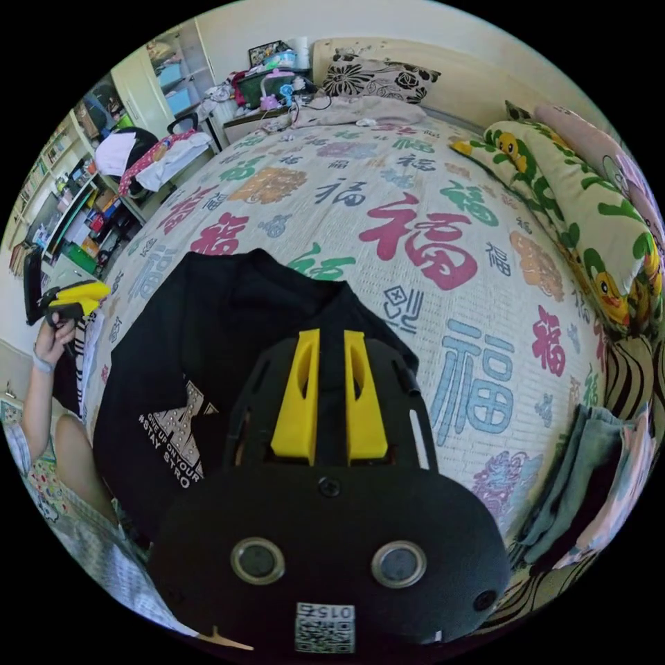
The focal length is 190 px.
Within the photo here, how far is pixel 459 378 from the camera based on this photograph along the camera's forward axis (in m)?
0.19

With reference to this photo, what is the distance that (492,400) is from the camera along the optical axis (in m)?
0.18

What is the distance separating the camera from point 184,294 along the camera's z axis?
0.815 ft

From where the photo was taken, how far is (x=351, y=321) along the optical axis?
0.685ft

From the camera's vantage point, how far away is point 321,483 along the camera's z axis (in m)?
0.05

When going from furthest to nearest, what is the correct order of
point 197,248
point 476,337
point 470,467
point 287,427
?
point 197,248 > point 476,337 > point 470,467 > point 287,427

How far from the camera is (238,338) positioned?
0.22 meters

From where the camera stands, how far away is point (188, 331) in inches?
8.98

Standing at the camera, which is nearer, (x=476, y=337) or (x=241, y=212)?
(x=476, y=337)

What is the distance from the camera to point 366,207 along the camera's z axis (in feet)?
0.89

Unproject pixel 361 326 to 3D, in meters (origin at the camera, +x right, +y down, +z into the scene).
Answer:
(0.030, -0.013, 0.207)

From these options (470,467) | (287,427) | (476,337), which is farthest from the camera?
(476,337)

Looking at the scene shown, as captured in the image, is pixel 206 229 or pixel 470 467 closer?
pixel 470 467

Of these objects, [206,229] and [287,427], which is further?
[206,229]

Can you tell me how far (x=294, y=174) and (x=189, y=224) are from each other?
25.1cm

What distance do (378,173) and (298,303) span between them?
33.5 cm

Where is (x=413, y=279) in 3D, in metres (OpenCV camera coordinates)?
(0.101, -0.074, 0.226)

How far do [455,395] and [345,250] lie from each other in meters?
0.22

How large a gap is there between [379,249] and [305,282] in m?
0.11

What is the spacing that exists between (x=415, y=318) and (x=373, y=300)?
0.174 ft

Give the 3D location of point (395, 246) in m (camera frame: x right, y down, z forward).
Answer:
(0.085, -0.127, 0.244)

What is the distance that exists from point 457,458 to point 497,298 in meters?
0.21

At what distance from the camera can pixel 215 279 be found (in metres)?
0.25
